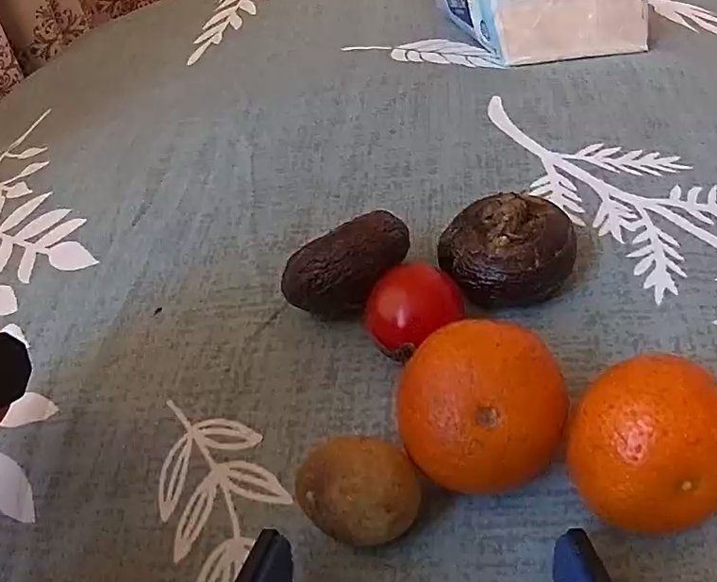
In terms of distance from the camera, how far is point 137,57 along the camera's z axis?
45.1 cm

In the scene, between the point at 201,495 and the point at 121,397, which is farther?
the point at 121,397

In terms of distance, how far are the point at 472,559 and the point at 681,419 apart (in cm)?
5.6

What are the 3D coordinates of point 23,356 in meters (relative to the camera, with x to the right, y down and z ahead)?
(-0.093, 0.014, 0.141)

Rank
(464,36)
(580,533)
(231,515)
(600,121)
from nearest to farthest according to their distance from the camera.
(580,533), (231,515), (600,121), (464,36)

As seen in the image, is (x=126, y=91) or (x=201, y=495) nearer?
(x=201, y=495)

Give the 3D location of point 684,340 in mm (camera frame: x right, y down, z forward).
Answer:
(93, 11, 147)

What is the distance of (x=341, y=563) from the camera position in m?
0.124

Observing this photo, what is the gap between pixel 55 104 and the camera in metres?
0.431

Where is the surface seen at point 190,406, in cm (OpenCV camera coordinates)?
(-5.1, 3.3, 16.9)

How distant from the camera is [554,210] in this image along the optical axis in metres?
0.169

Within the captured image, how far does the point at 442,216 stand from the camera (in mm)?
208

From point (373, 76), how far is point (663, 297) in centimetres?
20.5

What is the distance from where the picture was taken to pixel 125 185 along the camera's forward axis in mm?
282

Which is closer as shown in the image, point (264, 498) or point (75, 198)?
point (264, 498)

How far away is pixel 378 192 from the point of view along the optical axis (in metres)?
0.227

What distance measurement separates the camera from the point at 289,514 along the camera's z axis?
0.136 m

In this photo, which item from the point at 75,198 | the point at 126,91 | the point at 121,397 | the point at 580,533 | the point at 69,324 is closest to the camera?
the point at 580,533

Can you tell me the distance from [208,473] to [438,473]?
0.220 feet

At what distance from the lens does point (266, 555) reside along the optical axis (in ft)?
0.333

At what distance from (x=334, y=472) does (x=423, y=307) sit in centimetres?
5.2

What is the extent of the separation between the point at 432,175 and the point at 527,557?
15.3cm

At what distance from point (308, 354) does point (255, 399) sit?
2.1 cm
